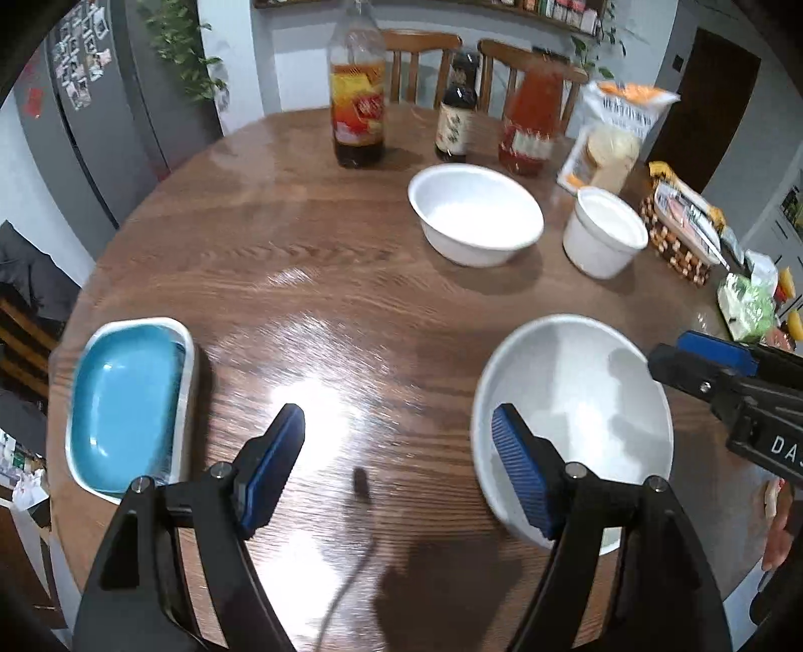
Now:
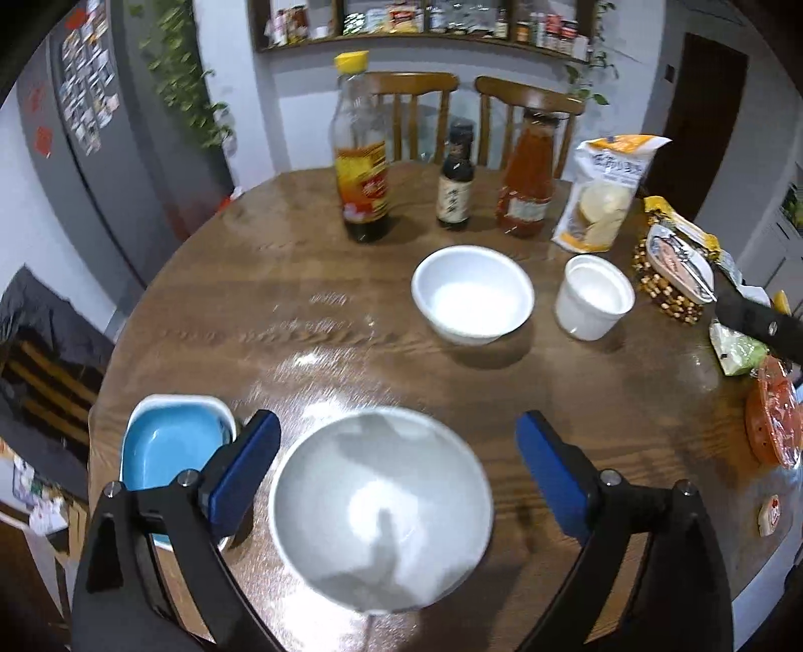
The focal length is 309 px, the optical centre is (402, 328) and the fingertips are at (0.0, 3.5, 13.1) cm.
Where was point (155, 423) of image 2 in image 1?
[109, 351]
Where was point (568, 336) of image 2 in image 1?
[578, 271]
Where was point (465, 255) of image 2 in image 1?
[467, 175]
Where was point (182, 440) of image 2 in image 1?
[137, 369]
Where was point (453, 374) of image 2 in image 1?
[452, 297]
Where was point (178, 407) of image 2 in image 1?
[134, 331]
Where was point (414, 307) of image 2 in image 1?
[408, 225]
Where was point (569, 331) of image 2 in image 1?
[579, 267]
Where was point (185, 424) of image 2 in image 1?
[141, 350]
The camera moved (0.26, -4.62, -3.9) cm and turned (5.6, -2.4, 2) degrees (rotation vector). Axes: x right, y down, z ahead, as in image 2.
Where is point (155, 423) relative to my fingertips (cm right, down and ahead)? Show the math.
Match in image 1: (109, 351)
Lens distortion: too large to triangulate
Depth ≈ 22.0 cm
Right of the camera ≈ -24.3 cm
Down from the camera ≈ 9.4 cm
From the fingertips = (right, down, depth) - fingertips = (-24.3, 9.4, 22.0) - (0.0, 3.5, 13.1) = (-24.3, 5.9, 8.9) cm
Would the fingertips close on that exact spot? no
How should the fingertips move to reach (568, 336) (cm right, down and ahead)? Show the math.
Match in image 1: (578, 271)
Lens distortion: too large to triangulate
Depth ≈ 31.2 cm
Right of the camera ≈ 18.6 cm
Down from the camera ≈ 0.9 cm
From the fingertips = (right, down, depth) - fingertips = (18.6, 0.9, 31.2) - (0.0, 3.5, 13.1) = (18.6, -2.6, 18.1) cm
Would the fingertips close on that exact spot? no
